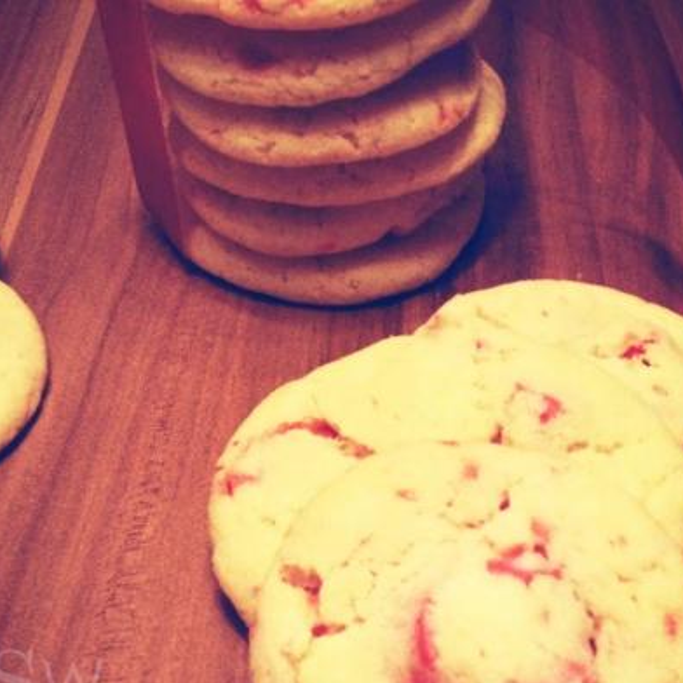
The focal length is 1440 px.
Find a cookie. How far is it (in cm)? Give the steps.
Pixel: (432, 413)
Edge pixels: (216, 469), (649, 410)
Size in the image = √((649 - 216)² + (469 - 410)²) = 437 px
Physical size ≈ 7.9 cm
Distance = focal length × physical size / size in the image = 1440 × 7.9 / 437 = 26.0 cm
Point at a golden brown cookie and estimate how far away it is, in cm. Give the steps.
Pixel: (352, 173)
Edge pixels: (189, 173), (495, 142)
Size in the image = √((495 - 189)² + (173 - 142)²) = 308 px
Physical size ≈ 6.2 cm
Distance = focal length × physical size / size in the image = 1440 × 6.2 / 308 = 29.0 cm
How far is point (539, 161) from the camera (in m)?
0.350
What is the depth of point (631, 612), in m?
0.233
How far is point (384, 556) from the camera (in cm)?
23.6
